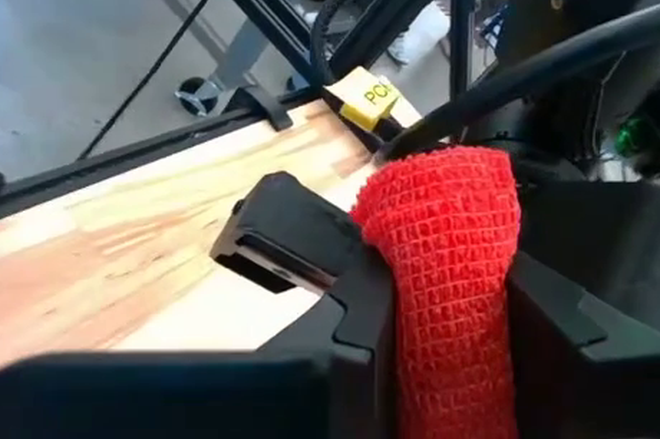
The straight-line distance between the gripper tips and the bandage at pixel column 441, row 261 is 1.1 in.
